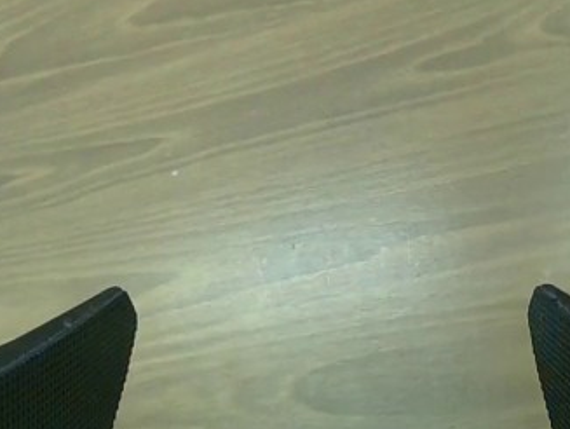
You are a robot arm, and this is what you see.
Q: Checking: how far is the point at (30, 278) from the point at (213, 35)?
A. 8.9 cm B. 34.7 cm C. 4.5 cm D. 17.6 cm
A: D
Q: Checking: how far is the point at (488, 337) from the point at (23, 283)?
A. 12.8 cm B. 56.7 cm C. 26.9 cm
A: C
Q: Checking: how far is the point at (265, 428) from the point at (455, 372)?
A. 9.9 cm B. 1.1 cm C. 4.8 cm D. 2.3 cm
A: A
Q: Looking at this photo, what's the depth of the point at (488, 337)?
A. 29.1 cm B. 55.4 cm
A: A
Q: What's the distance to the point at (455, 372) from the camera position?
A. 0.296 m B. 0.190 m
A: A
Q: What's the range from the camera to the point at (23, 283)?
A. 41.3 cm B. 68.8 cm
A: A
